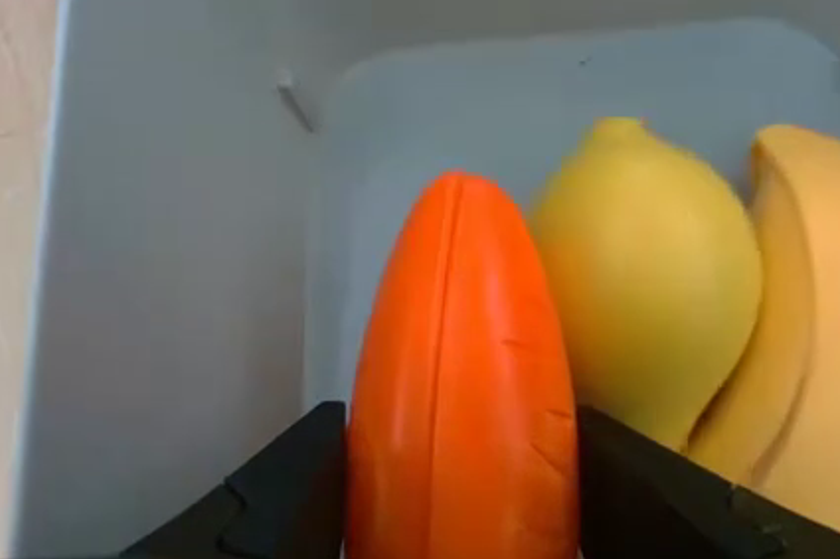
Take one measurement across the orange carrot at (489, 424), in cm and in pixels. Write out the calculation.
Actual size ≈ 3.3 cm
Opposite edges: (348, 424), (576, 424)
Size in pixels = 576 - 348 = 228 px
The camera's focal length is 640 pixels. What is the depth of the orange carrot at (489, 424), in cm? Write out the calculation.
Distance = focal length * actual size / size in pixels = 640 * 3.3 / 228 = 9.3 cm
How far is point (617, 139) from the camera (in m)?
0.111
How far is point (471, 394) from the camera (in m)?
0.089
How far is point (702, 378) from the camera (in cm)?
10.5
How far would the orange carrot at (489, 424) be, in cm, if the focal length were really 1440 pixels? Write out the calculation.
Distance = focal length * actual size / size in pixels = 1440 * 3.3 / 228 = 20.8 cm
